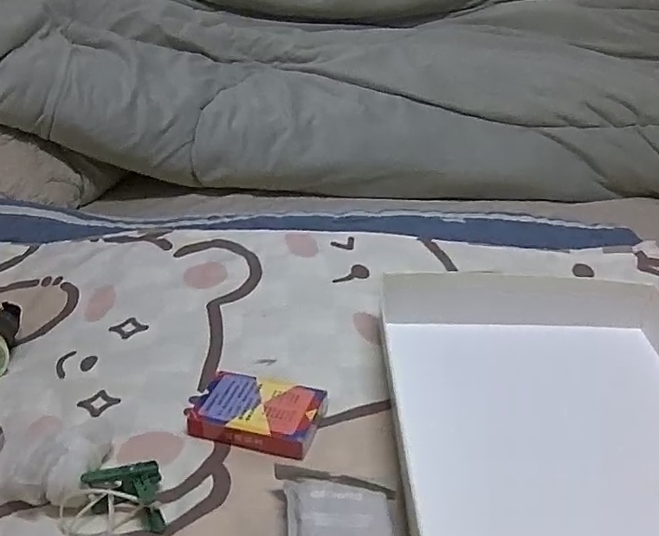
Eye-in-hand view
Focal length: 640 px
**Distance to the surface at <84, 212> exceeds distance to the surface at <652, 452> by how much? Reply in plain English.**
32.0 centimeters.

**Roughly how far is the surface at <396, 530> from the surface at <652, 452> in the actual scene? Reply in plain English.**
Roughly 22.5 centimeters in a straight line.

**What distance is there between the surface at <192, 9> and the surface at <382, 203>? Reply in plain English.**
~46.1 centimeters

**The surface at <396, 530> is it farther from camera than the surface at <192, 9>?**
No.

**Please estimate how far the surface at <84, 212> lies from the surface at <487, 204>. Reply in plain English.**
roughly 51.3 centimeters

